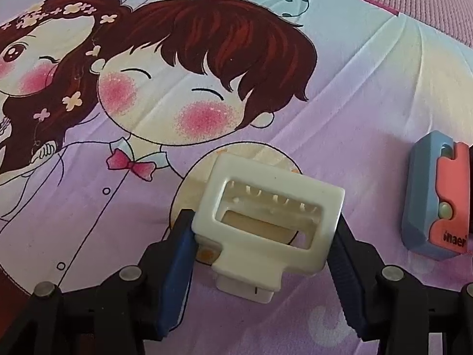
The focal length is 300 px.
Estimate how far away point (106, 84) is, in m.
0.16
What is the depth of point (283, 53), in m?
0.19
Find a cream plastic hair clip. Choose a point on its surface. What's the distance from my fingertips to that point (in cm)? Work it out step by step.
Where the fingertips would meet: at (257, 219), depth ~ 13.1 cm
Cream plastic hair clip: at (282, 198), depth ~ 10.7 cm
Ahead = object depth - fingertip depth = 10.7 - 13.1 = -2.4 cm
Right of the fingertips ~ 0.9 cm
Down from the fingertips ~ -1.4 cm
Distance = sqrt(ahead**2 + right**2 + down**2) = sqrt((-2.4)**2 + 0.9**2 + (-1.4)**2) = 2.9 cm
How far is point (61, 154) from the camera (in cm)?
13.2
